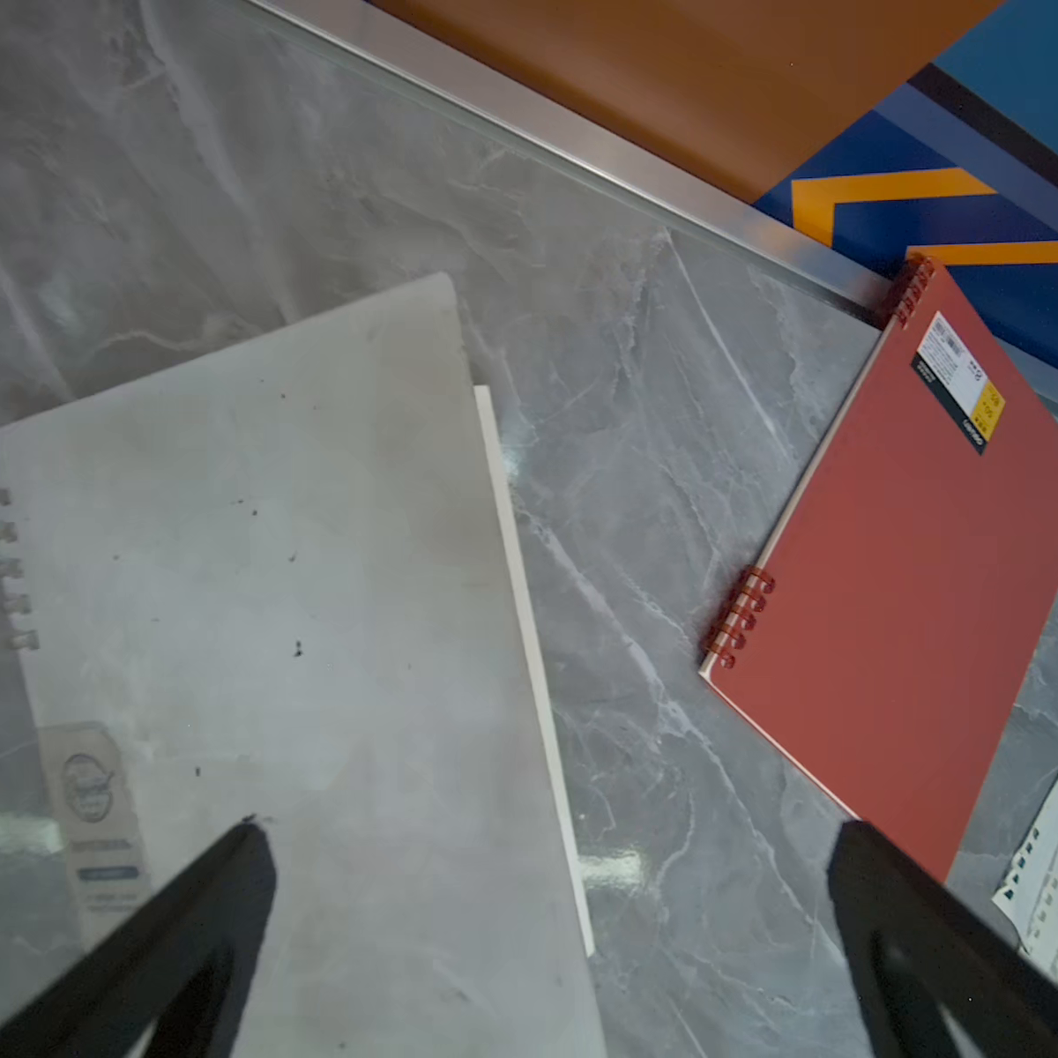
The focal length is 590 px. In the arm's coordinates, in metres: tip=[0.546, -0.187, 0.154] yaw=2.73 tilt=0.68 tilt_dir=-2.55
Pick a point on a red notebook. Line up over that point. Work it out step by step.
Red notebook: at (888, 607)
Where the gripper would land: (411, 702)
Gap right in the image ≈ 0.241 m
Gap up in the image ≈ 0.026 m
Image right, in the arm's axes = (cos(yaw), sin(yaw)) = (cos(2.73), sin(2.73)) = (-0.916, 0.400)
Image up, in the arm's axes = (-sin(yaw), cos(yaw)) = (-0.400, -0.916)
Move = gap right × image right + gap up × image up = 0.241 × (-0.916, 0.400) + 0.026 × (-0.400, -0.916) = (-0.231, 0.073) m
New position = tip + move = (0.546, -0.187) + (-0.231, 0.073) = (0.315, -0.114) m
Length of the move = √((-0.231)² + 0.073²) = 0.242 m
Lined up to begin with (within 0.02 m)? 0.242 ≥ 0.02, so no
